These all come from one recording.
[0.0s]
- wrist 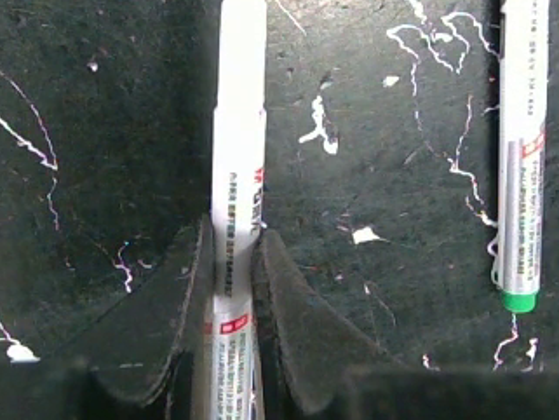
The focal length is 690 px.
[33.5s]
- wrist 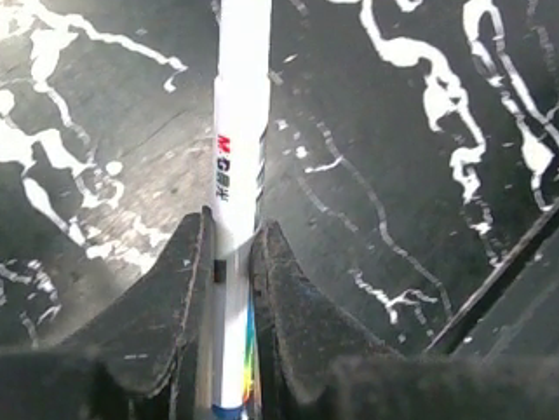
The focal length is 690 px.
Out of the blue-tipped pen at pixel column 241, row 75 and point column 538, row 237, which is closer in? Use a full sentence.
Between the blue-tipped pen at pixel column 241, row 75 and point column 538, row 237, the one closer to the camera is the blue-tipped pen at pixel column 241, row 75.
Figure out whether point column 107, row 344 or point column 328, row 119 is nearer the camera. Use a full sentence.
Point column 328, row 119 and point column 107, row 344 differ in depth, and the closer of them is point column 107, row 344.
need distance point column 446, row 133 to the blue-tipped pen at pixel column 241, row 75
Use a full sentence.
Point column 446, row 133 and the blue-tipped pen at pixel column 241, row 75 sit about 19.6 cm from each other.
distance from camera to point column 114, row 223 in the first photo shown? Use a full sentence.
In camera coordinates, point column 114, row 223 in the first photo shown has a depth of 16.6 cm.
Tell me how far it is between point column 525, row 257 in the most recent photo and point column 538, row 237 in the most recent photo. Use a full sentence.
Between point column 525, row 257 in the most recent photo and point column 538, row 237 in the most recent photo, the distance is 1.2 cm.
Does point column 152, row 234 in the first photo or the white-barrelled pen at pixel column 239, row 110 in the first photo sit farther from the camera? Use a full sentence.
Between point column 152, row 234 in the first photo and the white-barrelled pen at pixel column 239, row 110 in the first photo, the more distant from the lens is point column 152, row 234 in the first photo.
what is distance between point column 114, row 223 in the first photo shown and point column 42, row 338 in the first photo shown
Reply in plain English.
Straight-line distance, point column 114, row 223 in the first photo shown to point column 42, row 338 in the first photo shown: 4.0 cm.
